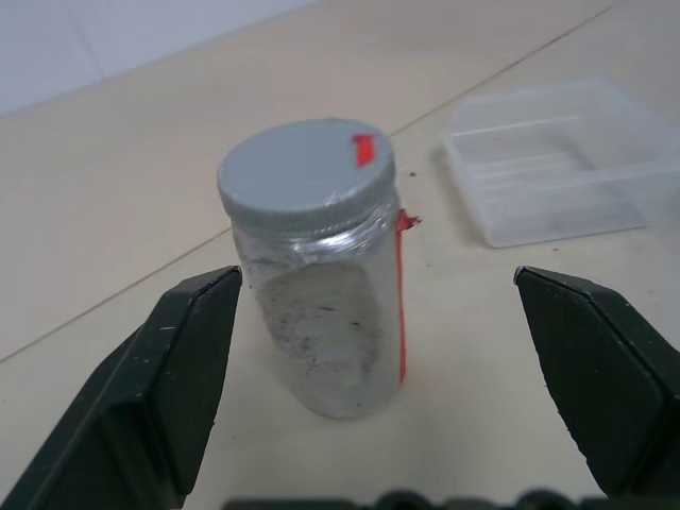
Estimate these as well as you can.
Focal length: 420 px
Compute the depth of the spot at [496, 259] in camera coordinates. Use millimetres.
Looks like 206 mm.
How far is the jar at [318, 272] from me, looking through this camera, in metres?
0.104 m.
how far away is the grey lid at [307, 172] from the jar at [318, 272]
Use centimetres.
It's about 2.4 cm.
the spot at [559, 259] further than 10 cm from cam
Yes
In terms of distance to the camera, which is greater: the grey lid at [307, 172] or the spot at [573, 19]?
My answer is the spot at [573, 19].
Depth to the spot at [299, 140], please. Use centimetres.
About 11.1 cm.
